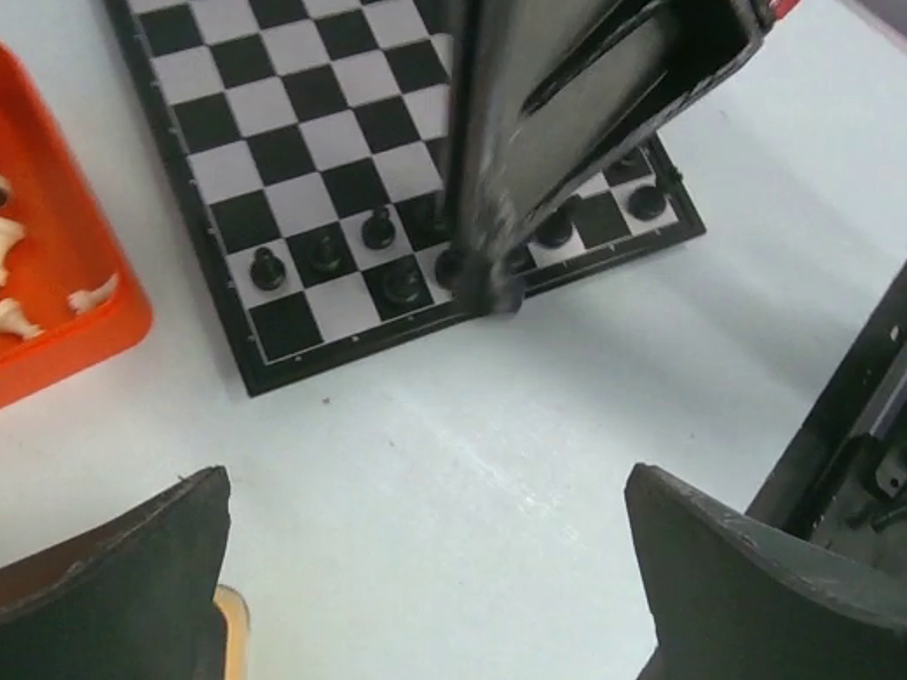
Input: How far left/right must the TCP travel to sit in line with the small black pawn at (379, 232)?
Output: Just about 32 millimeters to the left.
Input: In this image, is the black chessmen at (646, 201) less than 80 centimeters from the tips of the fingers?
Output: Yep
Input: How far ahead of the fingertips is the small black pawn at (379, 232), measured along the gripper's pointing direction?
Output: Around 255 millimeters to go.
